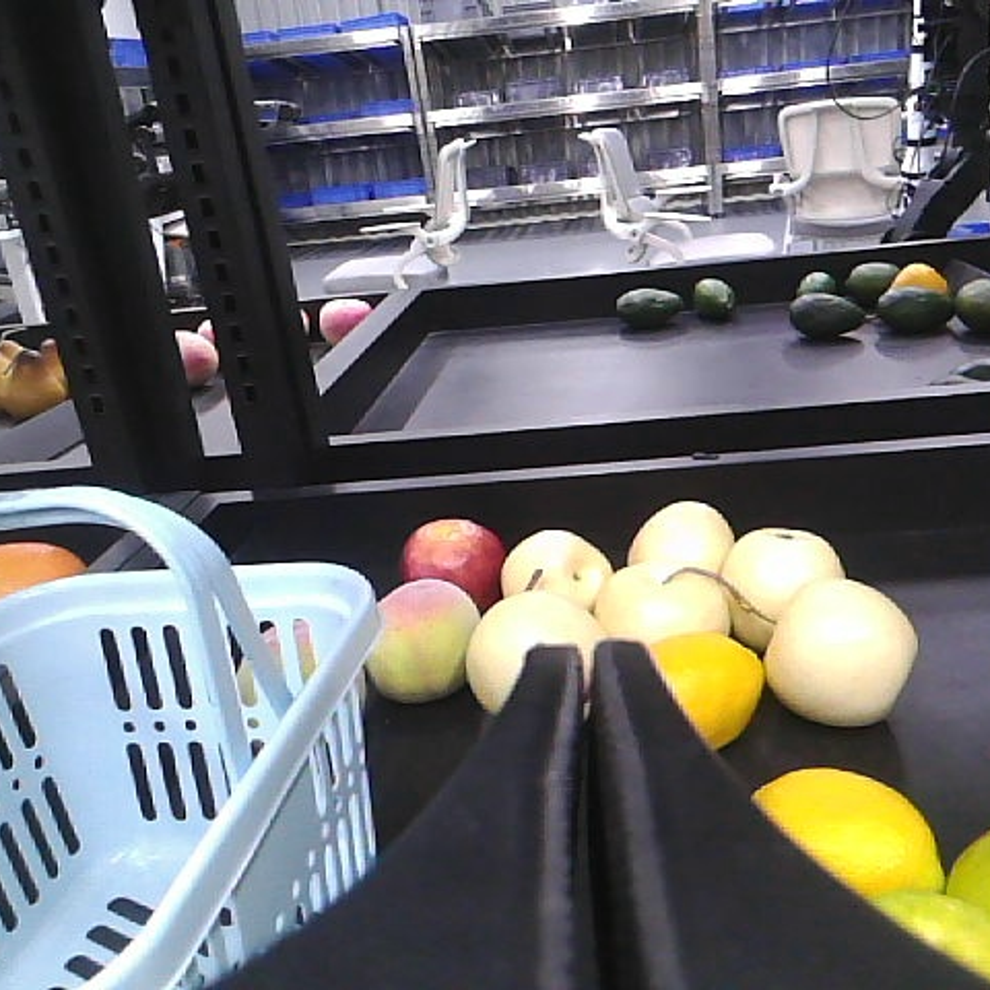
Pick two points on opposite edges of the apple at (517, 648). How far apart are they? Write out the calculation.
Physical size ≈ 8.0 cm
Edges: (467, 664), (599, 623)
Size in pixels = √((599 - 467)² + (664 - 623)²) = 138 px
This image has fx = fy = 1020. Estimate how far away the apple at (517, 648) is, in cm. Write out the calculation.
Depth = focal length · physical size / size in pixels = 1020 · 8.0 / 138 = 59.1 cm
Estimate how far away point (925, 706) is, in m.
0.59
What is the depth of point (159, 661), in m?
0.51
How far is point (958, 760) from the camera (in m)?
0.54
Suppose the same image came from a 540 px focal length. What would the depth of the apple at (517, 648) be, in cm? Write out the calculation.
Depth = focal length · physical size / size in pixels = 540 · 8.0 / 138 = 31.3 cm
